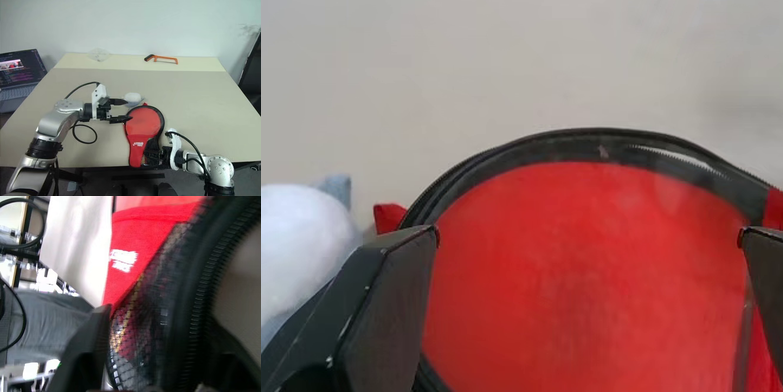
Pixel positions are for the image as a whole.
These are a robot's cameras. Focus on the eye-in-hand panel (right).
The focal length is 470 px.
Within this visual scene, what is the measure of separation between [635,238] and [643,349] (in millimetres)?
51

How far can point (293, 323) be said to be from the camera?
65mm

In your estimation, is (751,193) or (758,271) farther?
(751,193)

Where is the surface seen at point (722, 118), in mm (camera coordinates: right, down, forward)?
(119, -47, 268)

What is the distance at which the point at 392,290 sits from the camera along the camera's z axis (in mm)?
74

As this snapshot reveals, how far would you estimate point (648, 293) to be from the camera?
194mm

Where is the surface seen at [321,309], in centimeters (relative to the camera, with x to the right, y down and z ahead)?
(-2.8, 1.6, 6.6)

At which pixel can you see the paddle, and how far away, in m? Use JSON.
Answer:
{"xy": [576, 285], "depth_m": 0.195}

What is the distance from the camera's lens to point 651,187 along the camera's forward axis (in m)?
0.220

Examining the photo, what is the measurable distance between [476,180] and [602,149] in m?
0.064

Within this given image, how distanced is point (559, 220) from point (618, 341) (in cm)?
5.9

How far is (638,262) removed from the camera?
202mm

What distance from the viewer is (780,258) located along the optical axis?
0.084 meters

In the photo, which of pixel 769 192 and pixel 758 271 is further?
pixel 769 192

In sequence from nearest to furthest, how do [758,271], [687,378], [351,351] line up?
[351,351]
[758,271]
[687,378]

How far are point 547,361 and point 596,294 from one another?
35 millimetres

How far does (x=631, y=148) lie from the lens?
22.6 cm

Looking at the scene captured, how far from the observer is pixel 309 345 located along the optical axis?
2.40 inches
